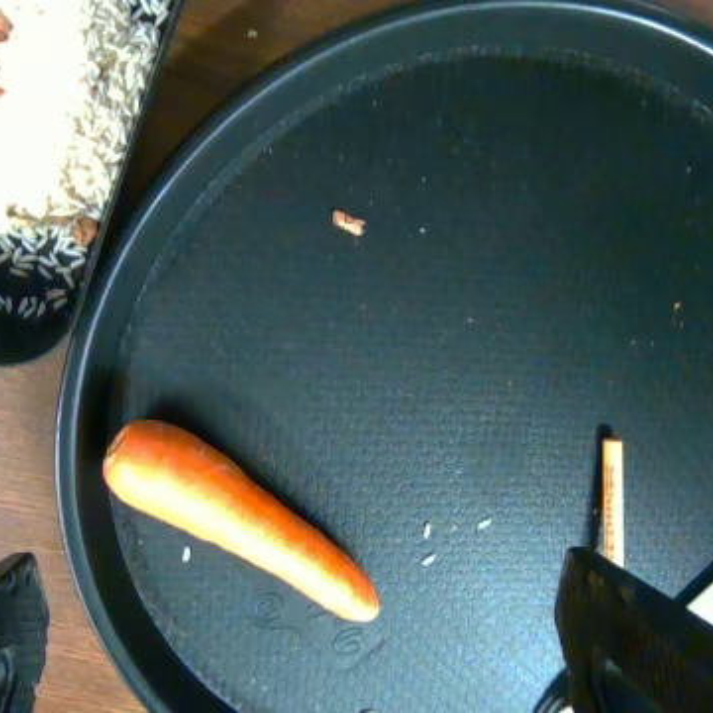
Say someone nudges the orange carrot straight away from the middle of the picture. Would it slide right or left?
Options: right | left
left
If only the right half of the picture were blacked out, would the orange carrot be mostly blacked out too?
Options: yes | no
no
